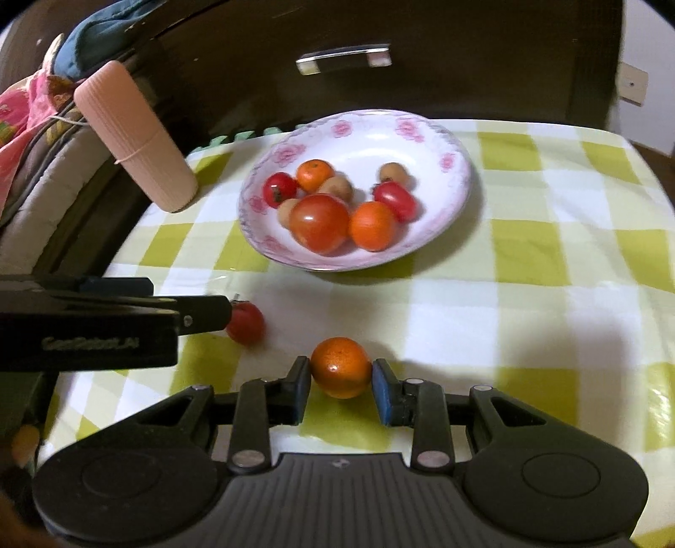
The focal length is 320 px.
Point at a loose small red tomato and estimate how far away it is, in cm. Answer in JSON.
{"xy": [246, 323], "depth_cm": 20.3}
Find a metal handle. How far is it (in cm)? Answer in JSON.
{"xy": [342, 57], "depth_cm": 23.7}
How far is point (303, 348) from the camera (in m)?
0.21
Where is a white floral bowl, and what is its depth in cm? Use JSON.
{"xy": [460, 168], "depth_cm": 20.6}
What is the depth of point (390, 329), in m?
0.20
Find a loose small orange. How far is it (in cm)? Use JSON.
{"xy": [341, 366], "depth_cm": 13.6}
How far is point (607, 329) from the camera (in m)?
0.15
